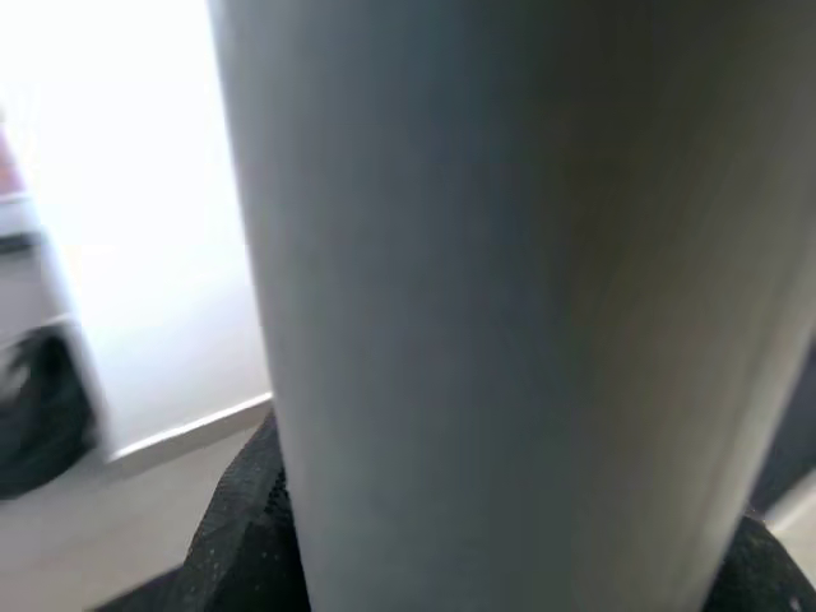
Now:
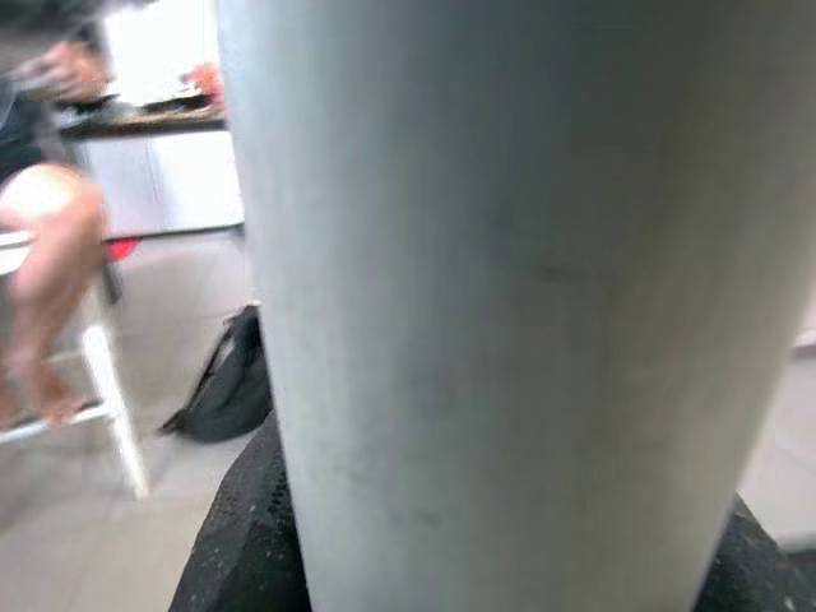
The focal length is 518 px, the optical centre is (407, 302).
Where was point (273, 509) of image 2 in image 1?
on the gripper
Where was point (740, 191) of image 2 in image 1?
out of view
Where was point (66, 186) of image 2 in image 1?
out of view
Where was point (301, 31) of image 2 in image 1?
out of view
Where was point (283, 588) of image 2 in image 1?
on the gripper
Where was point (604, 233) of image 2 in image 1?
out of view
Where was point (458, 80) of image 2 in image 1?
out of view
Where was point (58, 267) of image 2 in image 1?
out of view
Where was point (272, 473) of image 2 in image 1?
on the gripper
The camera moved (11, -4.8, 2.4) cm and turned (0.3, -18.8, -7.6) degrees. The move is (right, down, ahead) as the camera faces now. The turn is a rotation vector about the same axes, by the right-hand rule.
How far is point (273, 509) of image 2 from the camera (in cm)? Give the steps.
Match in image 1: it moves with the camera, so can't triangulate
Depth by eye ~ 6.5 cm
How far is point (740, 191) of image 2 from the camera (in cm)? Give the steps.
Match in image 1: out of view, so can't triangulate
Depth by eye ~ 4.5 cm
